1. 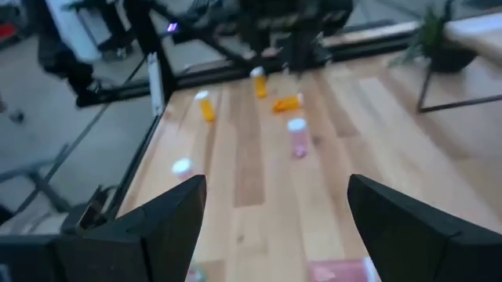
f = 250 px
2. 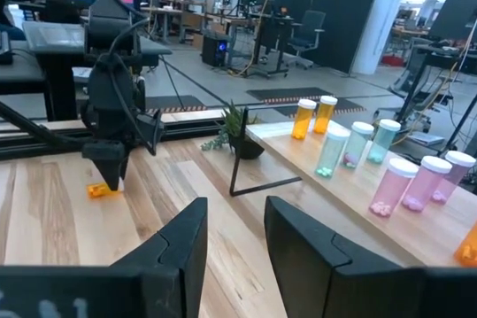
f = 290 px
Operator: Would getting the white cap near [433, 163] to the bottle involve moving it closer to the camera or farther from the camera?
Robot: farther
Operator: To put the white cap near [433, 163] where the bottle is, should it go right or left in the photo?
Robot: left
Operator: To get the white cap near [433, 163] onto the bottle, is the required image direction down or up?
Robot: up
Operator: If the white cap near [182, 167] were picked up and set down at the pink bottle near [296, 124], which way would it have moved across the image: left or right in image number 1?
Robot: right
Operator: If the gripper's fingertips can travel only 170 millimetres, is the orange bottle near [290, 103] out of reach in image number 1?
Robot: Yes
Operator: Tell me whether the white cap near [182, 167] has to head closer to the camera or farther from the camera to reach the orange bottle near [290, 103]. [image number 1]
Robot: farther
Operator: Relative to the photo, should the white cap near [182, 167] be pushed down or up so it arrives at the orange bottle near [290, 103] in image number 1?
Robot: up
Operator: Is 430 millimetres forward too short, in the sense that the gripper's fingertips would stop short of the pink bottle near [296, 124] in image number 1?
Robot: No
